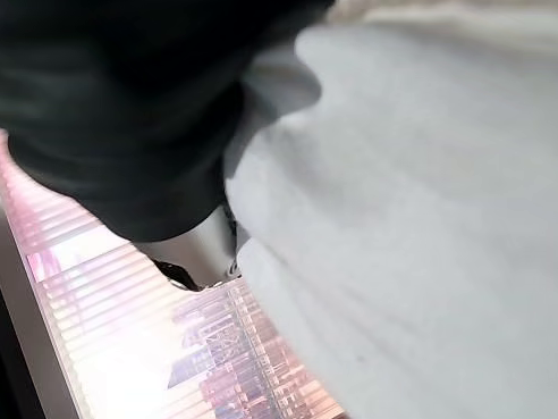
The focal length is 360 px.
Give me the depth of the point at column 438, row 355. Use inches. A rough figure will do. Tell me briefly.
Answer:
From the lens, the point at column 438, row 355 is about 3 in away.
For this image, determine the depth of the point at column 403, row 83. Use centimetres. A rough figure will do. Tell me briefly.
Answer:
In camera coordinates, the point at column 403, row 83 has a depth of 6 cm.
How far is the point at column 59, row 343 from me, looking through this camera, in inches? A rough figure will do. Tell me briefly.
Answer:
Looking through the camera, the point at column 59, row 343 is about 53 in away.
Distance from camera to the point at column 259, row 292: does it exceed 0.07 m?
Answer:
Yes
